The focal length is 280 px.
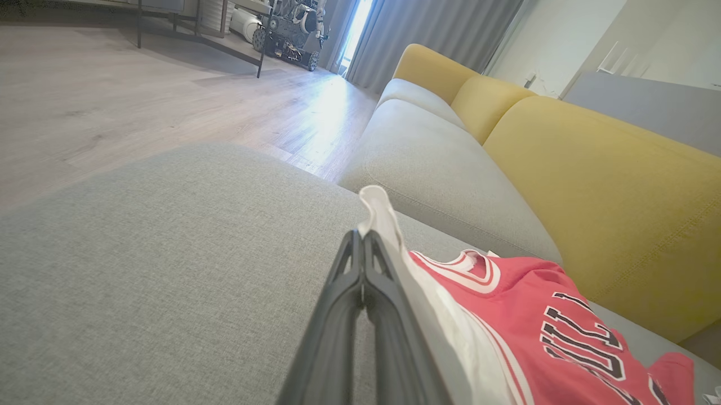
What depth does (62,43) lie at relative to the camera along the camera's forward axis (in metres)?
1.239

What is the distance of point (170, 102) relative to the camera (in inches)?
46.88

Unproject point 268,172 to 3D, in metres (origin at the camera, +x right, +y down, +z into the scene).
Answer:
(-0.125, -0.058, 0.376)

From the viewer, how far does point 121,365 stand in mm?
147

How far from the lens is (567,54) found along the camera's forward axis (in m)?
1.639

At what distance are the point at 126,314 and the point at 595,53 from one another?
2.117m

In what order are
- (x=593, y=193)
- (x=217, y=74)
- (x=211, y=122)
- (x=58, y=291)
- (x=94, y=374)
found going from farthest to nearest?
(x=217, y=74) > (x=211, y=122) > (x=593, y=193) > (x=58, y=291) > (x=94, y=374)

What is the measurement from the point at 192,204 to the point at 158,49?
6.693 feet

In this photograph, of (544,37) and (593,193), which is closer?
(593,193)

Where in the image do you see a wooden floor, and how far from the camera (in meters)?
[112,101], 1.017 meters

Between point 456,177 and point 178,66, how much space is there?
5.742 feet

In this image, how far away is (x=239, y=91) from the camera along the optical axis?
1621 mm

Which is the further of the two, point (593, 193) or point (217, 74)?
point (217, 74)

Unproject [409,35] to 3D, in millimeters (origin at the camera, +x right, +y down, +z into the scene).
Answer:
(562, -2078, 3136)

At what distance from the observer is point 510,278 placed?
0.953ft

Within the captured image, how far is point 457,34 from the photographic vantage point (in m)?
3.069

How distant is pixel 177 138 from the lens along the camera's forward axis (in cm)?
99.8

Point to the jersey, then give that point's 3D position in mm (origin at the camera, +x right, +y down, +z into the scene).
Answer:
(506, 303), at (141, 86, 263)

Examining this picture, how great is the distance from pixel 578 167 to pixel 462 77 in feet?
6.609
